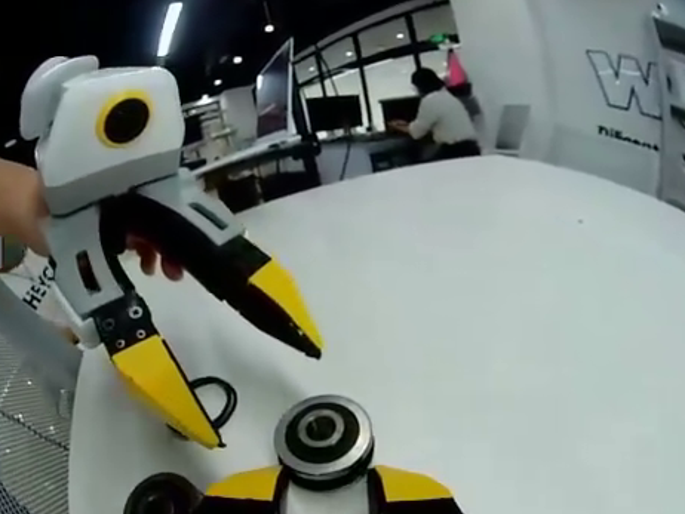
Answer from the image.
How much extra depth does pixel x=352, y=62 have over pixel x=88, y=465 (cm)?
360.2 cm
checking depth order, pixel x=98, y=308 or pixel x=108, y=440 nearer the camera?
pixel x=98, y=308
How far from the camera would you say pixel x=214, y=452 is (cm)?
12.5 cm
